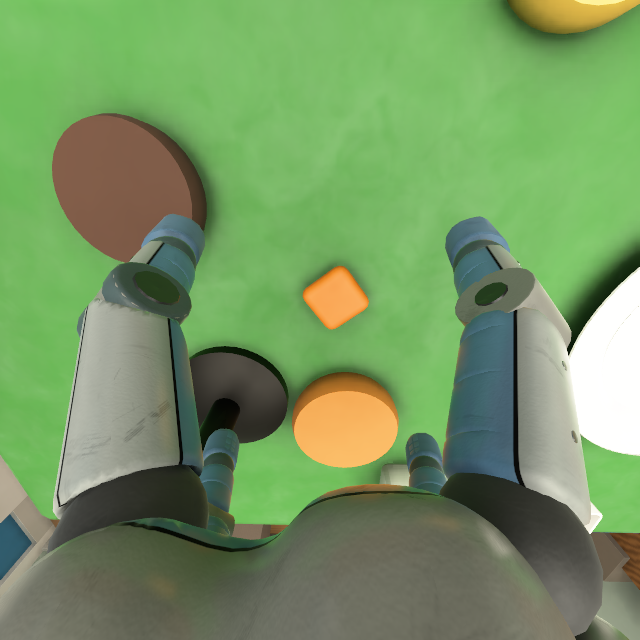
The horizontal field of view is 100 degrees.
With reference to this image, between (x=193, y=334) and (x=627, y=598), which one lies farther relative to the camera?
(x=627, y=598)

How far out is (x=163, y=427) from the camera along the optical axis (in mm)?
50

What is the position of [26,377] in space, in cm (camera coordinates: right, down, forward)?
(-31.2, 6.1, 28.5)

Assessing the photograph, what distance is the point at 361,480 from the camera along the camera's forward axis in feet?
1.13

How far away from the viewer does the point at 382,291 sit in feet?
0.78

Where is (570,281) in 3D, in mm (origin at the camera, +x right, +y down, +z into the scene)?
(217, -33, 232)

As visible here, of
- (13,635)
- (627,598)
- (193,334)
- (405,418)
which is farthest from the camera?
(627,598)

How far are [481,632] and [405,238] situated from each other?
22.6 centimetres

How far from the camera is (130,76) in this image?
180mm

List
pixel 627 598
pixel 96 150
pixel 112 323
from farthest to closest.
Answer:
pixel 627 598 → pixel 96 150 → pixel 112 323

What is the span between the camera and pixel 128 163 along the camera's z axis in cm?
17.8

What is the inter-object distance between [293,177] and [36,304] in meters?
0.27

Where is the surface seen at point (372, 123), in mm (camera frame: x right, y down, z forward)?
(37, -138, 188)

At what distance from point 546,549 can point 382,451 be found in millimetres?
267

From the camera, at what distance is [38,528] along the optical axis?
5.515 feet

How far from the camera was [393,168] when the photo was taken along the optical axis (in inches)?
7.84

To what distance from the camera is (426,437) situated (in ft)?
0.57

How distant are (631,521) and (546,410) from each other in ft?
1.86

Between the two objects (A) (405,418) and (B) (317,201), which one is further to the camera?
(A) (405,418)

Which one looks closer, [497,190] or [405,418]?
[497,190]

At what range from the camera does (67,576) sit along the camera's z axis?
0.098ft

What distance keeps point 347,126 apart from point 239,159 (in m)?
0.08
